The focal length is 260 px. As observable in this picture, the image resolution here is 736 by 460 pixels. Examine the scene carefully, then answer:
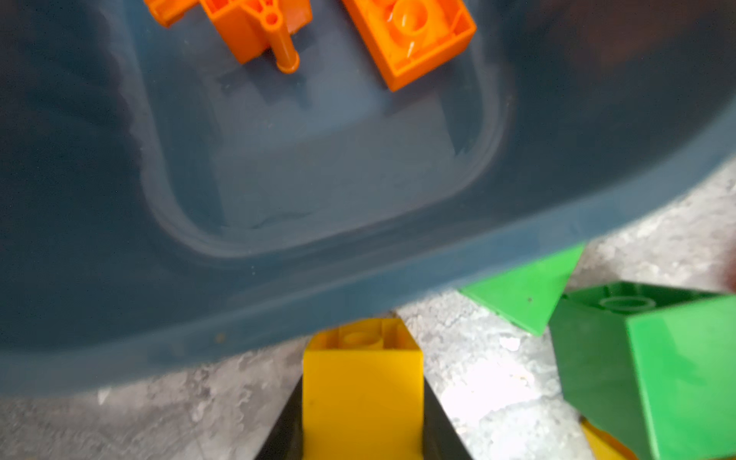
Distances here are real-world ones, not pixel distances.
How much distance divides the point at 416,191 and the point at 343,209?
0.092 ft

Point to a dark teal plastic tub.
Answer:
[239, 303]

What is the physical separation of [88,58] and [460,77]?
13.1cm

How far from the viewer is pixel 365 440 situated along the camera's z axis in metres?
0.068

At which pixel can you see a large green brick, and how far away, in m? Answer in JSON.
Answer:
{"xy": [657, 370], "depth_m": 0.069}

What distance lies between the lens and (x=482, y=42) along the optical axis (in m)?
0.094

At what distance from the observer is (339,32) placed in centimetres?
9.8

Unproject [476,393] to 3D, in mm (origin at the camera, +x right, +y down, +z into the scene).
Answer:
(45, 56, 99)

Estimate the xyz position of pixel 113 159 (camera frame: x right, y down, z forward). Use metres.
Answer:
(-0.083, -0.025, 0.087)

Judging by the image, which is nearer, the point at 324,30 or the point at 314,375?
the point at 314,375

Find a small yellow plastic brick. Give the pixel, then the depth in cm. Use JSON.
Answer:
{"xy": [362, 374], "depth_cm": 6.9}

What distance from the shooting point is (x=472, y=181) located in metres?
0.092

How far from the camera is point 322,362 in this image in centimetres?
6.9

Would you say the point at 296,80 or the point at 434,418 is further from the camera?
the point at 296,80

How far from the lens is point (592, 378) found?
0.272ft

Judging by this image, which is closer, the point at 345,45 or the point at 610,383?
the point at 610,383

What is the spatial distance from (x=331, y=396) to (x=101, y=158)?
10.1 cm

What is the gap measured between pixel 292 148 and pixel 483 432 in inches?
4.92

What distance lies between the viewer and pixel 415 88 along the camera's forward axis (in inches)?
3.81

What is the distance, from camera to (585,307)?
82 mm
